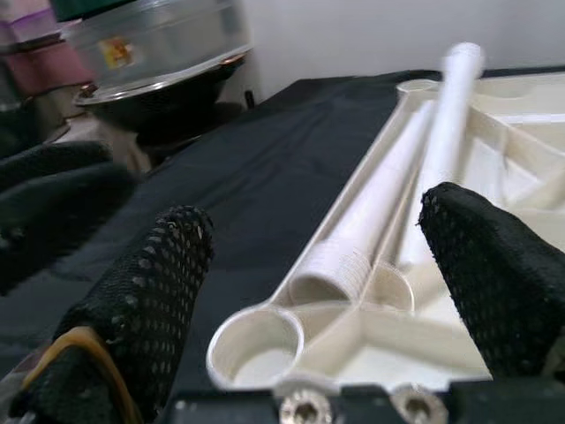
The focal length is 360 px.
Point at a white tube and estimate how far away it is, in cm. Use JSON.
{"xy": [448, 114], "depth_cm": 35.8}
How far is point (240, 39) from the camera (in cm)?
82.2
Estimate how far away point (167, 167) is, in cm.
47.2
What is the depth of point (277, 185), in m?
0.366
